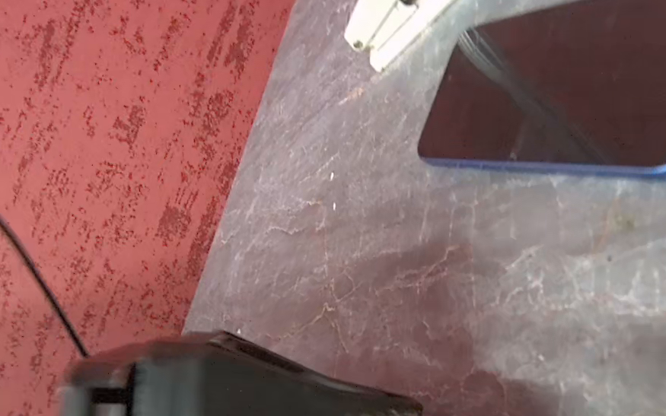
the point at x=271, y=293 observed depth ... 40.2cm.
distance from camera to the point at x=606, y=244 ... 17.3cm.
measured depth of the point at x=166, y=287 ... 60.4cm.
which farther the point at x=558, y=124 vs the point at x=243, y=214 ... The point at x=243, y=214.
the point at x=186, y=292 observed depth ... 61.6cm.
